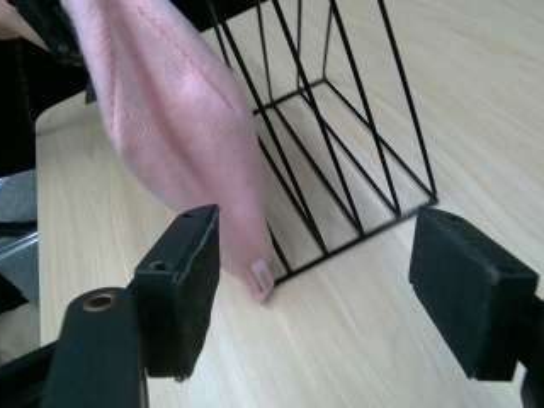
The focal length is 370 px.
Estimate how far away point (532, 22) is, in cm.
35.8
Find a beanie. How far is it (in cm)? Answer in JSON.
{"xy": [175, 135], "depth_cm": 18.5}
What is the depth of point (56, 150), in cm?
44.2
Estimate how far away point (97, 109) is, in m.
0.469
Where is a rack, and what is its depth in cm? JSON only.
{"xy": [345, 128], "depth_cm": 34.5}
